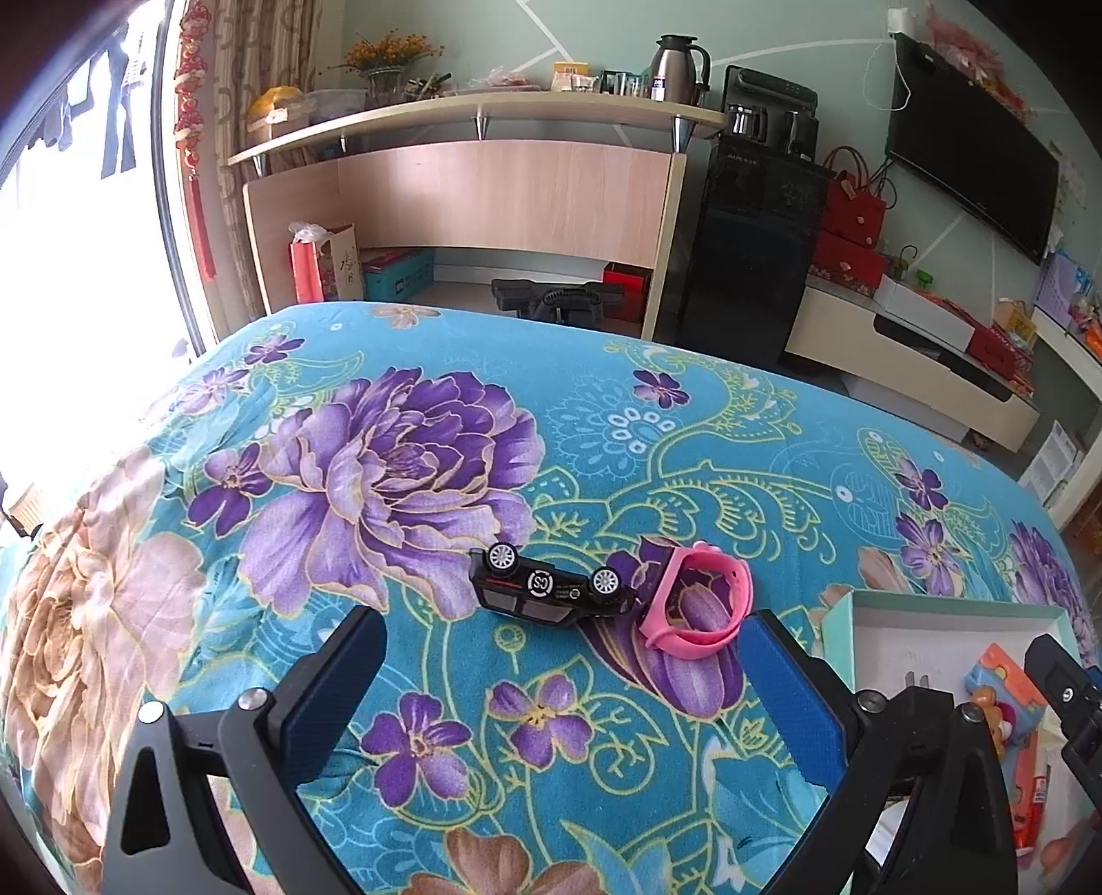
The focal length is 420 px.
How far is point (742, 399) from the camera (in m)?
0.306
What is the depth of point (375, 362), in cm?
31.9
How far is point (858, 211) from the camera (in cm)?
88.1
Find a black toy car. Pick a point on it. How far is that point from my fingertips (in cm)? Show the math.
Where the fingertips would meet: at (558, 595), depth ≈ 13.1 cm
Black toy car: at (514, 585), depth ≈ 16.6 cm
Forward = object depth - fingertip depth = 16.6 - 13.1 = 3.5 cm
Right of the fingertips ≈ -1.8 cm
Down from the fingertips ≈ 0.5 cm
Distance = sqrt(forward^2 + right^2 + down^2) = sqrt(3.5^2 + (-1.8)^2 + 0.5^2) = 4.0 cm
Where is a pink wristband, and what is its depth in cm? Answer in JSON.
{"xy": [679, 641], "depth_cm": 16.6}
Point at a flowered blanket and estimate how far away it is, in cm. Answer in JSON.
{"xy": [330, 464], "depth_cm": 23.6}
